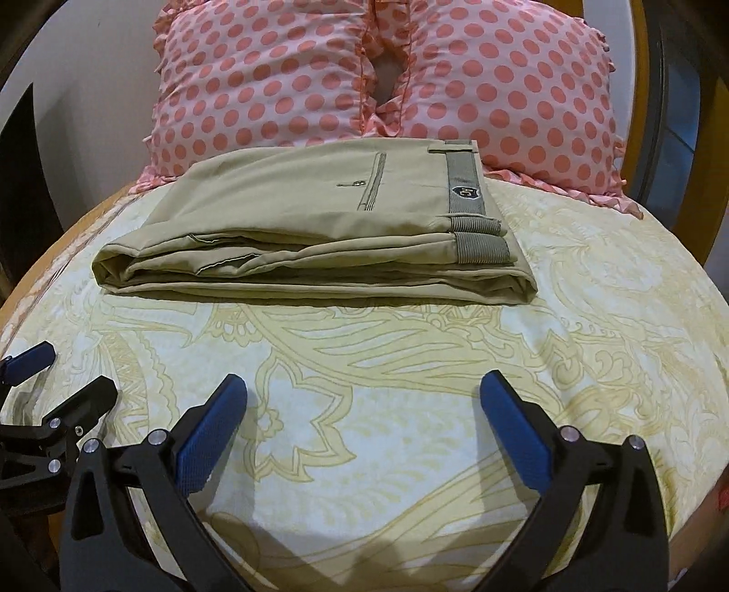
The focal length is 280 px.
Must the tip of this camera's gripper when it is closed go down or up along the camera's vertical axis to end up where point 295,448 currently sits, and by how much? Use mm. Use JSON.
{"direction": "down", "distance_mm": 21}

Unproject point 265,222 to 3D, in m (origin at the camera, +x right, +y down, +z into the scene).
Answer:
(-0.054, -0.041, 0.145)

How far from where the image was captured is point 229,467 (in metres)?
0.083

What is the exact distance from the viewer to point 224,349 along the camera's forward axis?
0.125 m

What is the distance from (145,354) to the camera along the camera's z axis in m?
0.119

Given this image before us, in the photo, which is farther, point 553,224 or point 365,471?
point 553,224

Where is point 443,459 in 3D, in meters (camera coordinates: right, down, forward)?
(0.029, 0.060, 0.088)

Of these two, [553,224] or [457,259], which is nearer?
[457,259]

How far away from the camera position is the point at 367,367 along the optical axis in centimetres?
11.9

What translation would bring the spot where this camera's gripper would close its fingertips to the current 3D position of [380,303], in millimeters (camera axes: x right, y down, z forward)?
(7, -33, 19)

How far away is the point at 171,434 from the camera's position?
62mm

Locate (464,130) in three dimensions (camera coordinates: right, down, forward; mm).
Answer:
(134, -223, 309)

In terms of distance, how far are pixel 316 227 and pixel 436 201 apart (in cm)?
10.0

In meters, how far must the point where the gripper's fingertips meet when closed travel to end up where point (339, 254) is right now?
0.061

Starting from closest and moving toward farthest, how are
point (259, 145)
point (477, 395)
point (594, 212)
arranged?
point (477, 395) → point (594, 212) → point (259, 145)

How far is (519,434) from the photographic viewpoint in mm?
71

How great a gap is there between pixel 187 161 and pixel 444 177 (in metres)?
0.409

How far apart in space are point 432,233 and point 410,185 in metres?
0.094

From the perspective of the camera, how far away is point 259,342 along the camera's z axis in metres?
0.129

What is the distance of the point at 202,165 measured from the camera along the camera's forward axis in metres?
0.253

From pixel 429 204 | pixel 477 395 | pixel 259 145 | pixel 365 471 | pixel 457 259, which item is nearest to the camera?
pixel 365 471

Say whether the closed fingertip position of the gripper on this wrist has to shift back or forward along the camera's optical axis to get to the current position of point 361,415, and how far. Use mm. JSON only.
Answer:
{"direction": "back", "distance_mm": 27}

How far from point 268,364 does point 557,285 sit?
0.593ft

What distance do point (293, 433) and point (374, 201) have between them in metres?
0.161

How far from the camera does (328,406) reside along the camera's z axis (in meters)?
0.106

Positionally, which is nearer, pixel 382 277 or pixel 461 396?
pixel 461 396

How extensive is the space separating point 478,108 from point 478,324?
1.045ft
